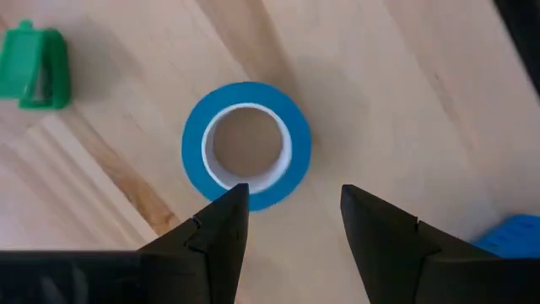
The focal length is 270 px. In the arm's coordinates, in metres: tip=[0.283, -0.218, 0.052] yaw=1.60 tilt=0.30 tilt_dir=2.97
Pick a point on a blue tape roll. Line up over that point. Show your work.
Blue tape roll: at (274, 184)
Going straight down, the gripper lands at: (289, 190)
Gap right in the picture ≈ -0.007 m
Gap up in the picture ≈ 0.003 m
Picture right, in the arm's axes = (cos(yaw), sin(yaw)) = (cos(1.60), sin(1.60)) = (-0.029, 1.000)
Picture up, in the arm's axes = (-sin(yaw), cos(yaw)) = (-1.000, -0.029)
Move = gap right × picture right + gap up × picture up = -0.007 × (-0.029, 1.000) + 0.003 × (-1.000, -0.029) = (-0.003, -0.007) m
New position = tip + move = (0.283, -0.218) + (-0.003, -0.007) = (0.280, -0.225) m
Distance to move = √((-0.003)² + (-0.007)²) = 0.008 m
Lined up before the move (within 0.02 m)? 0.008 < 0.02, so yes
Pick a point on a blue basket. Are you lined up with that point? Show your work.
Blue basket: at (510, 241)
Going straight down, the gripper lands at: (289, 190)
Gap right in the picture ≈ 0.129 m
Gap up in the picture ≈ -0.033 m
Picture right, in the arm's axes = (cos(yaw), sin(yaw)) = (cos(1.60), sin(1.60)) = (-0.029, 1.000)
Picture up, in the arm's axes = (-sin(yaw), cos(yaw)) = (-1.000, -0.029)
Move = gap right × picture right + gap up × picture up = 0.129 × (-0.029, 1.000) + (-0.033) × (-1.000, -0.029) = (0.029, 0.130) m
New position = tip + move = (0.283, -0.218) + (0.029, 0.130) = (0.312, -0.088) m
Distance to move = √(0.029² + 0.130²) = 0.133 m
Lined up (within 0.02 m)? 0.133 ≥ 0.02, so no
